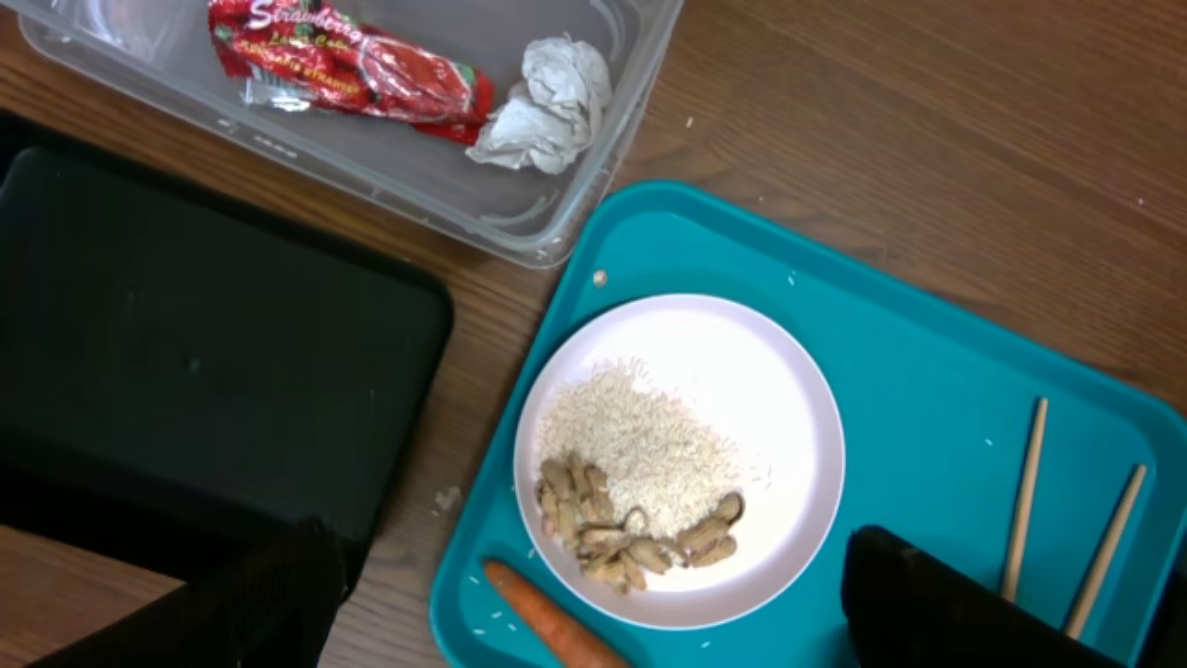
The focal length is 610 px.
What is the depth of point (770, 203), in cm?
36.2
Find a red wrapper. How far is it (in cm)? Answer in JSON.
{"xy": [319, 62], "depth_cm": 30.5}
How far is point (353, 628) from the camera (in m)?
0.339
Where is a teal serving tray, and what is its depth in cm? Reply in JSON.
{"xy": [937, 379], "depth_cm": 36.7}
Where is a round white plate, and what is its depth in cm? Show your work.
Position in the image: (714, 351)
Edges: (678, 295), (678, 628)
Span in the image = 628 - 295 = 333 px
True span ~ 18.8 cm
Distance = focal length * true span / span in the image = 610 * 18.8 / 333 = 34.4 cm
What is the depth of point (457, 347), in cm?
34.5
